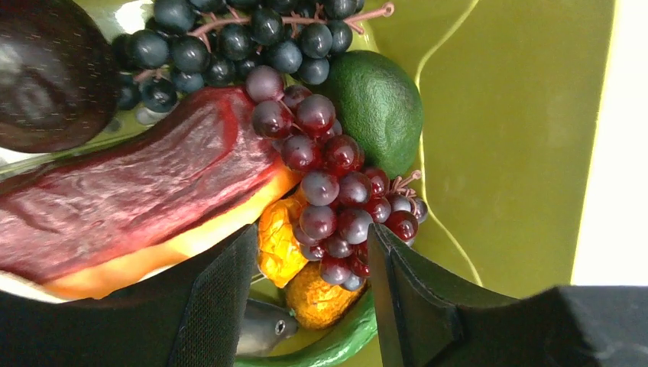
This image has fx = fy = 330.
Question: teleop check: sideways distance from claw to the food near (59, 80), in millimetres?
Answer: 90 millimetres left

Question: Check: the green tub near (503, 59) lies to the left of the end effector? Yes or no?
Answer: no

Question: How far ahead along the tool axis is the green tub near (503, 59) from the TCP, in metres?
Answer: ~0.08 metres

